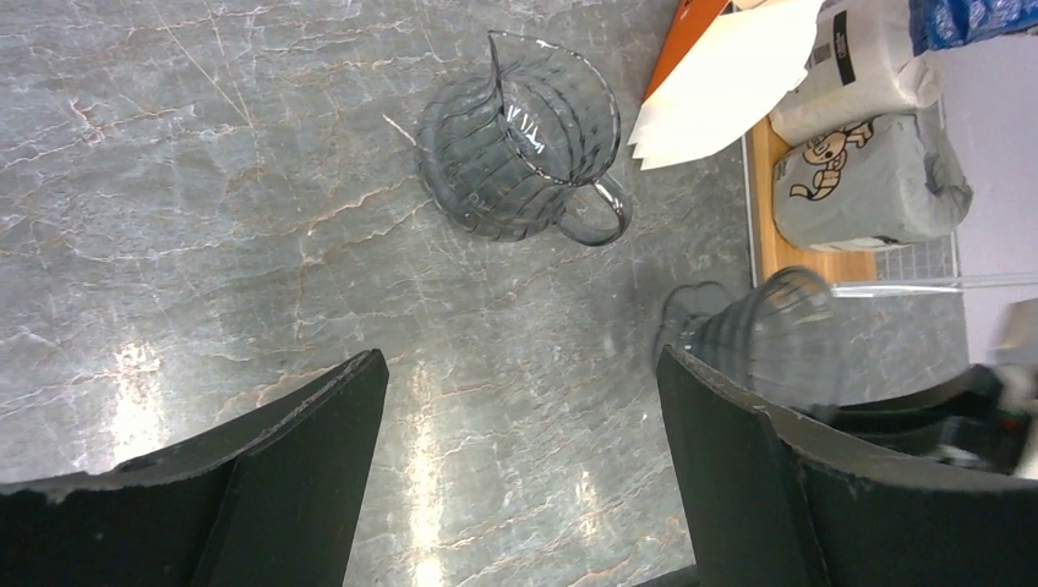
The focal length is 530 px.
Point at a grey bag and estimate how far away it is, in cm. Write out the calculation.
Location: (874, 192)
Edges: (851, 125), (885, 249)
Size in the image = √((885 - 851)² + (249 - 125)²) = 129 px
Physical size ≈ 10.7 cm
Distance from the camera = focal length × physical size / size in the image = 530 × 10.7 / 129 = 44.0 cm
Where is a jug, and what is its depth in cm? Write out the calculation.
Location: (487, 186)
Edges: (520, 239), (531, 38)
Size in the image = √((531 - 520)² + (239 - 38)²) = 201 px
Physical size ≈ 11.7 cm
Distance from the camera = focal length × physical size / size in the image = 530 × 11.7 / 201 = 30.9 cm
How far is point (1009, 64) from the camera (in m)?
0.687
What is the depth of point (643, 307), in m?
0.418
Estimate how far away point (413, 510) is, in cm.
31.8
